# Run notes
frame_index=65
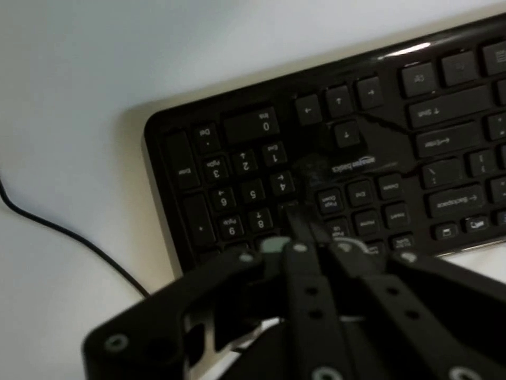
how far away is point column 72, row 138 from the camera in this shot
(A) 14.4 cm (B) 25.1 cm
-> (B)
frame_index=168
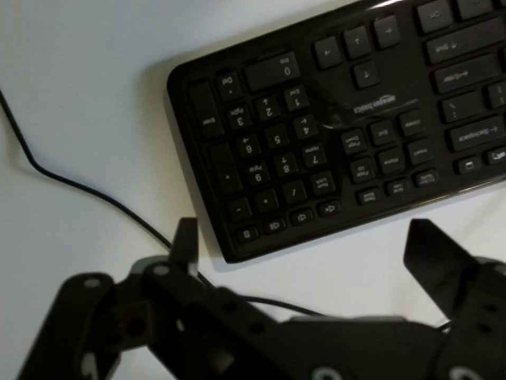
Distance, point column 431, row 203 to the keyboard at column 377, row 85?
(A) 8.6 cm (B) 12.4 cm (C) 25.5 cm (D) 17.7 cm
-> (A)
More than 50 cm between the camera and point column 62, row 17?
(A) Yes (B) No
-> (B)
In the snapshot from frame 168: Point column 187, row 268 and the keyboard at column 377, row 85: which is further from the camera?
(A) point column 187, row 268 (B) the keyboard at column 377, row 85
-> (B)
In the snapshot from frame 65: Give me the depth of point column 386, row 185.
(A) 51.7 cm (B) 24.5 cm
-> (B)
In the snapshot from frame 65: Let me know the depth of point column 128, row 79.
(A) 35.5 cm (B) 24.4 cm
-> (B)
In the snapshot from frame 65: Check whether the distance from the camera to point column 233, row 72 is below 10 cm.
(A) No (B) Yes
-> (A)
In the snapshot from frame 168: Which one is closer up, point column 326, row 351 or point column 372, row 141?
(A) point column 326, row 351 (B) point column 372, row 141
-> (A)
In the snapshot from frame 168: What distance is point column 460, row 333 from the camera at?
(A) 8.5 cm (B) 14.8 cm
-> (A)
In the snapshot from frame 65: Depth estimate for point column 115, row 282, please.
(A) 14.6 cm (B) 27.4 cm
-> (B)
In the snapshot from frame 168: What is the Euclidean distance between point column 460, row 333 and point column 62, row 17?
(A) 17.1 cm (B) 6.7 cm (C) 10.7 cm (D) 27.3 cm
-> (D)
